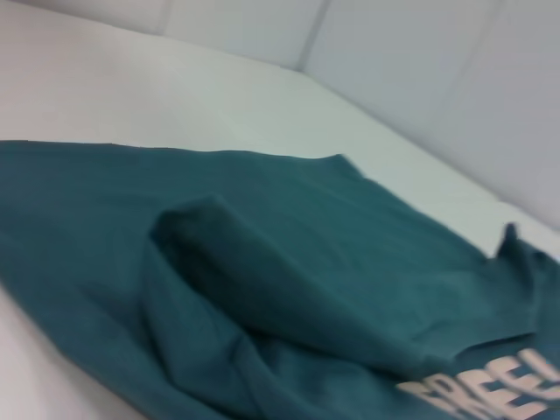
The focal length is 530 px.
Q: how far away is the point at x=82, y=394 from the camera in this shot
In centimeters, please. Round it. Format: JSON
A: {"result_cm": 25}
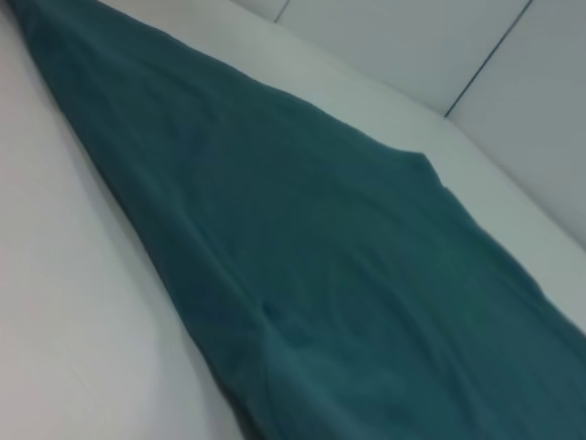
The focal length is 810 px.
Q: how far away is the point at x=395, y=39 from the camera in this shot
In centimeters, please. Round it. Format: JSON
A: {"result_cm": 124}
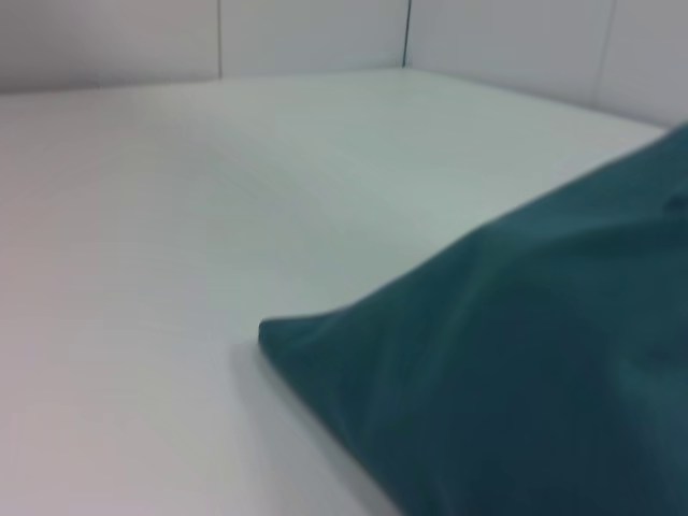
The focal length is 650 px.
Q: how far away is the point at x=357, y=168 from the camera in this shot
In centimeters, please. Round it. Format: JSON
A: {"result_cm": 63}
